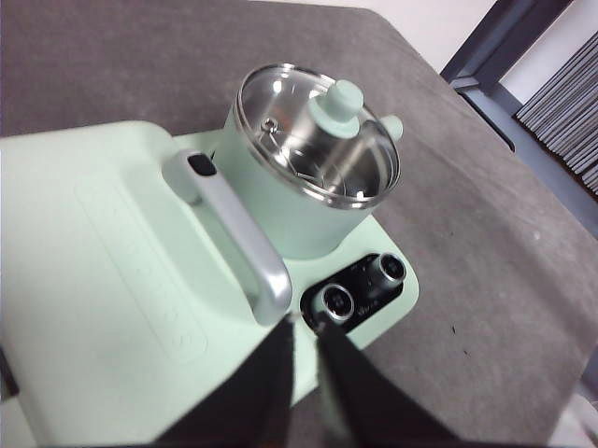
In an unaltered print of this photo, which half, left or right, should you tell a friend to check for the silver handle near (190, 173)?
left

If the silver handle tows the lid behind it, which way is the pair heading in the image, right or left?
left

